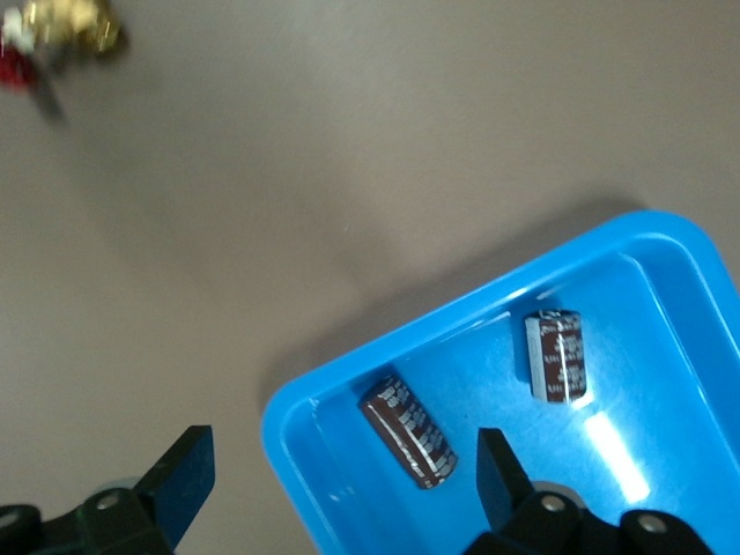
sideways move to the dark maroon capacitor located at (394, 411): 2.2 cm to the right
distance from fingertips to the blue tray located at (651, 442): 20.3 cm
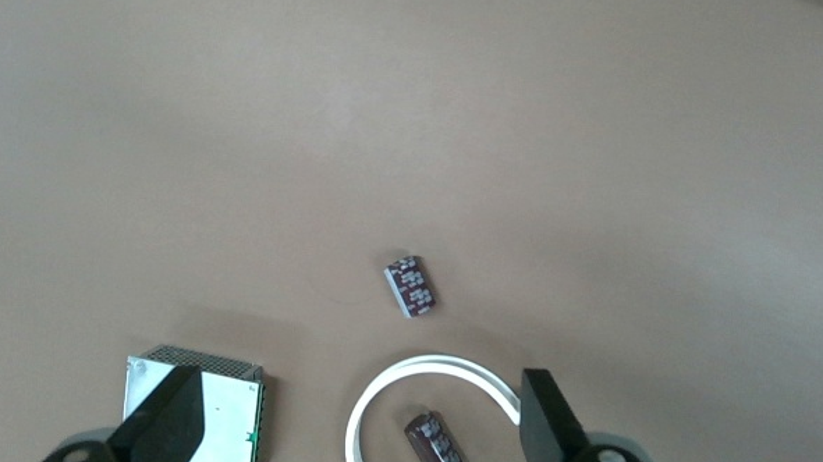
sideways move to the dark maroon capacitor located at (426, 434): 3.6 cm to the right
